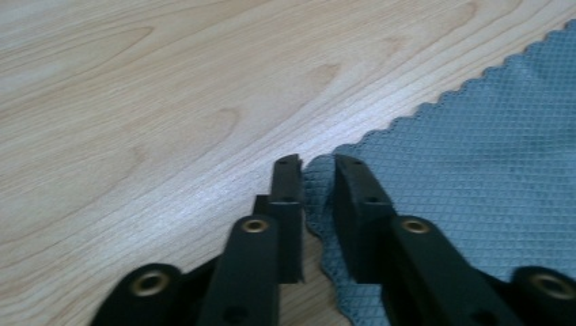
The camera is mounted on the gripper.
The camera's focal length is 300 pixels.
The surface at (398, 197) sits 0.097 metres from the camera.
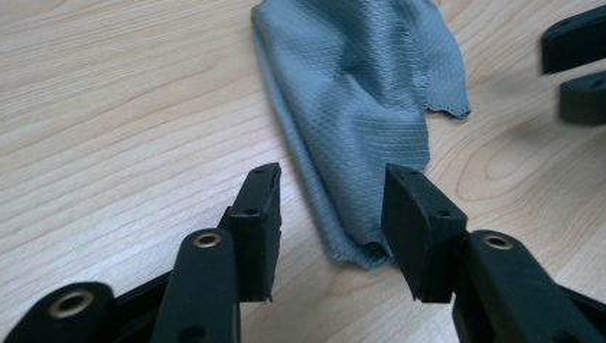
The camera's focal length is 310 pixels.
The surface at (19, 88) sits 0.147 metres from the camera.
